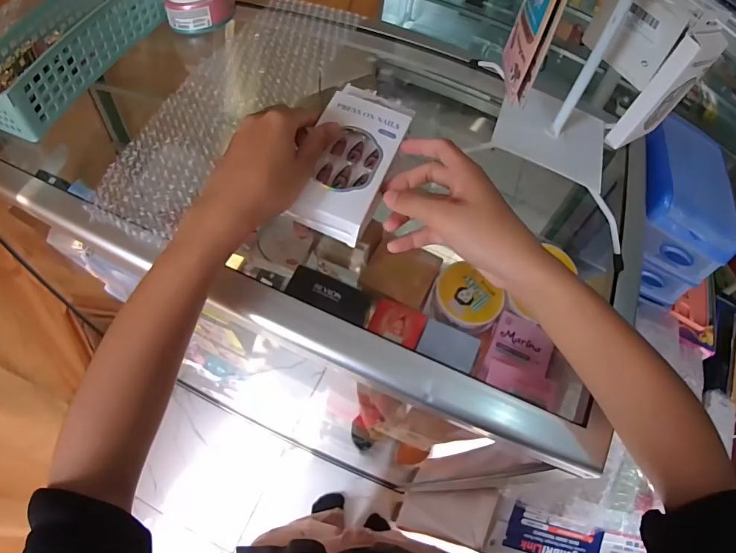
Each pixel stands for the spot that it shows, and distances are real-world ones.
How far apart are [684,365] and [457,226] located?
471 millimetres

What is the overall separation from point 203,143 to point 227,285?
141 millimetres

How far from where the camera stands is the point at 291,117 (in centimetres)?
32.0

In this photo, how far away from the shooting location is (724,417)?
49.3cm

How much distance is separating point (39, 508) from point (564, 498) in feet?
1.582

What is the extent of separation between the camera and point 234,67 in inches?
17.12

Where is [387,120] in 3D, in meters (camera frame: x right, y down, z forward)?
(0.017, -0.130, 0.366)

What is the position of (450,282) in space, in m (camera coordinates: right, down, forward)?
(0.095, 0.007, 0.527)

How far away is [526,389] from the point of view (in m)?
0.435

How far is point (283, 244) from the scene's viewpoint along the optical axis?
56.9 centimetres

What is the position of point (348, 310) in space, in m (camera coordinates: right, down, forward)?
(-0.021, 0.038, 0.510)

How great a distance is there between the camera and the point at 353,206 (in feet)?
1.106

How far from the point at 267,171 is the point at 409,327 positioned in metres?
0.274

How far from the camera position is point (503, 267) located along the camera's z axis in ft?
0.905

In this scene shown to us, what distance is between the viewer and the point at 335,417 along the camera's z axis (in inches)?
50.85

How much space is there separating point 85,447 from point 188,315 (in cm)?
11.0

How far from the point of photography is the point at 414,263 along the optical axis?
55.3 centimetres
